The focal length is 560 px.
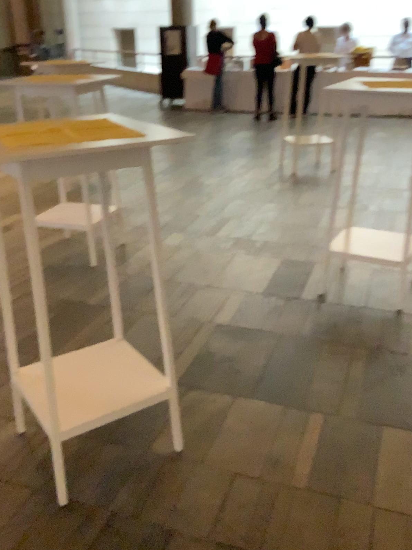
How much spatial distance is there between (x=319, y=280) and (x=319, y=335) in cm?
70

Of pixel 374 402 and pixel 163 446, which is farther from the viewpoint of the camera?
pixel 374 402

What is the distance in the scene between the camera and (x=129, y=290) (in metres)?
3.27

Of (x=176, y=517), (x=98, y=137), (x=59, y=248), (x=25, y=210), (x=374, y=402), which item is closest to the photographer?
(x=25, y=210)

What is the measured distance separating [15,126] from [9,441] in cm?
121

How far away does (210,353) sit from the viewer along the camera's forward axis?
9.17ft

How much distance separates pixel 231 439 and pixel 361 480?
0.51 metres

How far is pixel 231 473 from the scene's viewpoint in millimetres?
2024

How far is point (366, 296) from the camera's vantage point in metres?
3.35

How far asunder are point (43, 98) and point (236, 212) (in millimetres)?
1896

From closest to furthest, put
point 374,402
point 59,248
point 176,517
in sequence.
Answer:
point 176,517 → point 374,402 → point 59,248

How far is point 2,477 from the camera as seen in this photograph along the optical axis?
2.02 metres

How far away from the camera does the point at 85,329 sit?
9.65 ft

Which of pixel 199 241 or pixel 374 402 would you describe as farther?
pixel 199 241

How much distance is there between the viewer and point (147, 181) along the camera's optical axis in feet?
5.61

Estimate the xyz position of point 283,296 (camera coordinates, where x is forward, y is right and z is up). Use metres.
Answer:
(3.38, 0.47, -0.13)

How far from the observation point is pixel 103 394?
199 centimetres

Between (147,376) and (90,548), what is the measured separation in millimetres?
616

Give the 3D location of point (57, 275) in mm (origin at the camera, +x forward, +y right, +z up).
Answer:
(3695, -980, -2)

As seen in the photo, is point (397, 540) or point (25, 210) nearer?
point (25, 210)

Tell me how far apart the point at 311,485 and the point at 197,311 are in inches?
56.5

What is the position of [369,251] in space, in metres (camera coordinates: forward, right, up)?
(3.29, 0.96, 0.14)

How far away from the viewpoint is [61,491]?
189 centimetres
